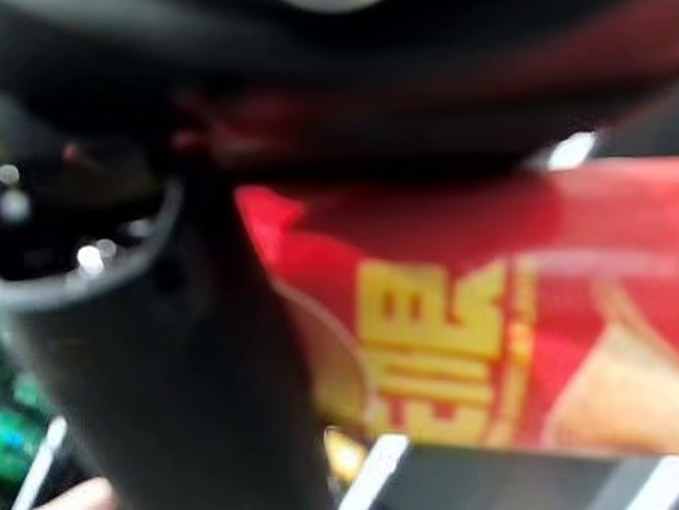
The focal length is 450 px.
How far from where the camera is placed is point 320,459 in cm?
7.7

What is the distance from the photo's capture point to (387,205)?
2.80 inches

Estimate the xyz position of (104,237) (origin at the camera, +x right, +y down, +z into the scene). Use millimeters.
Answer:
(-31, -2, 63)

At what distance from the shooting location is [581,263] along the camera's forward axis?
0.06 meters

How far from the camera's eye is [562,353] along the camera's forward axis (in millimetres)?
65

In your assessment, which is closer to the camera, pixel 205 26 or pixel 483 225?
pixel 205 26

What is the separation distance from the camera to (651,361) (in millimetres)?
63

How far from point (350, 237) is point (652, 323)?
46 millimetres

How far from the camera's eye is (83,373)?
0.06m

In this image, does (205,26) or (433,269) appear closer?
(205,26)

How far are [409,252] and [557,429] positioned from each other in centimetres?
3.7

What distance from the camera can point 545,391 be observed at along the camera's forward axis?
67 millimetres

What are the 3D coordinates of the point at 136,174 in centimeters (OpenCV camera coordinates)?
(-2.4, -0.9, 5.7)

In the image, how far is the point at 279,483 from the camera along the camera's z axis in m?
0.07

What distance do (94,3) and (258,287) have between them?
36mm

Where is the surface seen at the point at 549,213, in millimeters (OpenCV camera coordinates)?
(32, -6, 66)

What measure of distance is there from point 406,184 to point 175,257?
37 millimetres

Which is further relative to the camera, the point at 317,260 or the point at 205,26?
the point at 317,260

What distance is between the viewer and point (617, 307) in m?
0.06

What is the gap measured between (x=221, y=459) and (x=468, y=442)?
0.04 m

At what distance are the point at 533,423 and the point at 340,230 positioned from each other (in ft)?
0.14
